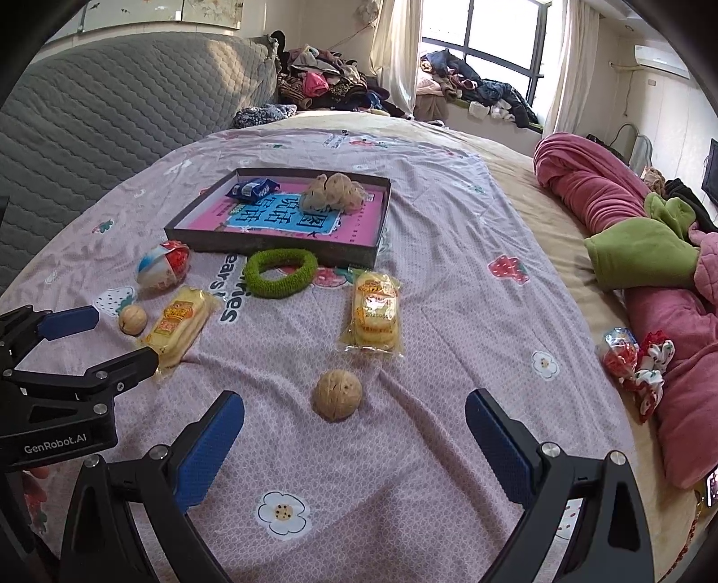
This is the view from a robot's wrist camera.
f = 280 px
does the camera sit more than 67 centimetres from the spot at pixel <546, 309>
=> No
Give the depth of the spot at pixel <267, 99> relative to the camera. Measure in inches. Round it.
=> 47 inches
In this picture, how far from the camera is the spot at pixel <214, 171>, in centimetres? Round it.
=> 51 centimetres
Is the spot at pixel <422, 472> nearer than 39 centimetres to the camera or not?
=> Yes
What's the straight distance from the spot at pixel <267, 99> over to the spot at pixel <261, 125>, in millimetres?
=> 487 millimetres
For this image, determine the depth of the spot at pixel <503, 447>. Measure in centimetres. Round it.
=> 8 centimetres
